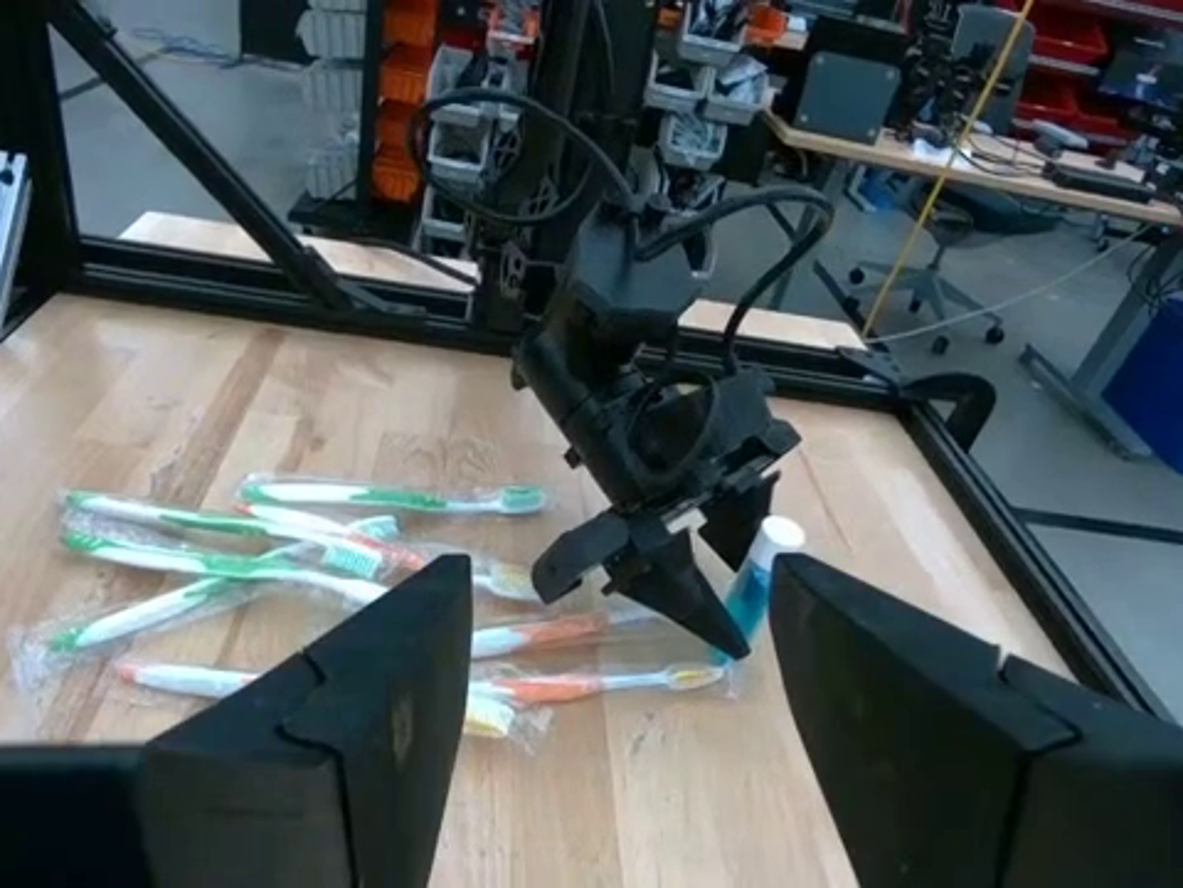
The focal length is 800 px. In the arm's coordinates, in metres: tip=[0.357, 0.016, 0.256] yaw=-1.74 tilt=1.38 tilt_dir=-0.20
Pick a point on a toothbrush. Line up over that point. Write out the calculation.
Toothbrush: at (531, 689)
Where the gripper would land: below the picture
Gap right in the picture: about 0.019 m
Gap up in the picture: about 0.196 m
Picture right, in the arm's axes = (cos(yaw), sin(yaw)) = (cos(-1.74), sin(-1.74)) = (-0.168, -0.986)
Picture up, in the arm's axes = (-sin(yaw), cos(yaw)) = (0.986, -0.168)
Move = gap right * picture right + gap up * picture up = 0.019 * (-0.168, -0.986) + 0.196 * (0.986, -0.168) = (0.190, -0.052) m
Target = tip + move = (0.357, 0.016) + (0.190, -0.052) = (0.547, -0.036) m
Distance to move = sqrt(0.190^2 + (-0.052)^2) = 0.197 m
Lined up already (within 0.02 m)? 0.197 >= 0.02, so no
